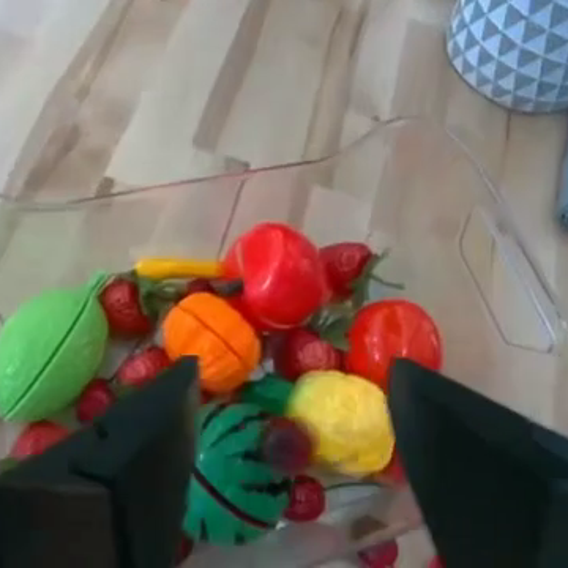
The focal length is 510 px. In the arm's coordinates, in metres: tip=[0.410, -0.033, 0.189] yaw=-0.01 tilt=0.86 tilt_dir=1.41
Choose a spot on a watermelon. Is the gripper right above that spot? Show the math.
Watermelon: at (232, 472)
Going straight down, the gripper lands at: (228, 468)
Gap right in the picture ≈ 0.002 m
Gap up in the picture ≈ -0.001 m
Picture right, in the arm's axes = (cos(yaw), sin(yaw)) = (cos(-0.01), sin(-0.01)) = (1.000, -0.010)
Picture up, in the arm's axes = (-sin(yaw), cos(yaw)) = (0.010, 1.000)
Move = gap right · picture right + gap up · picture up = 0.002 · (1.000, -0.010) + (-0.001) · (0.010, 1.000) = (0.002, -0.001) m
Target = tip + move = (0.410, -0.033) + (0.002, -0.001) = (0.412, -0.034) m
Distance to move = √(0.002² + (-0.001)²) = 0.002 m
Lined up (within 0.02 m)? 0.002 < 0.02, so yes
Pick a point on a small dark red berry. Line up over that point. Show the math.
Small dark red berry: at (289, 445)
Going straight down, the gripper lands at: (228, 468)
Gap right in the picture ≈ 0.028 m
Gap up in the picture ≈ 0.012 m
Picture right, in the arm's axes = (cos(yaw), sin(yaw)) = (cos(-0.01), sin(-0.01)) = (1.000, -0.010)
Picture up, in the arm's axes = (-sin(yaw), cos(yaw)) = (0.010, 1.000)
Move = gap right · picture right + gap up · picture up = 0.028 · (1.000, -0.010) + 0.012 · (0.010, 1.000) = (0.028, 0.012) m
Target = tip + move = (0.410, -0.033) + (0.028, 0.012) = (0.438, -0.021) m
Distance to move = √(0.028² + 0.012²) = 0.030 m
Lined up to begin with (within 0.02 m)? 0.030 ≥ 0.02, so no
